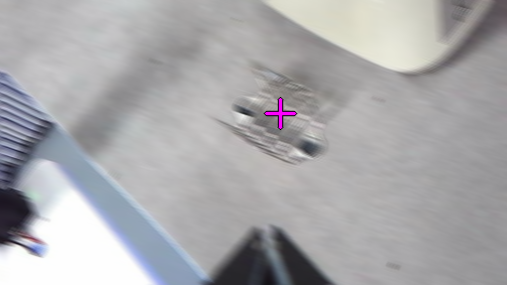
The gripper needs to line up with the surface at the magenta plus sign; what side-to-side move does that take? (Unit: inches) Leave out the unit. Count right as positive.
0.6

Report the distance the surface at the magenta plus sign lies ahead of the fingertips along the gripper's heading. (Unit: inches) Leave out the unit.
14.4

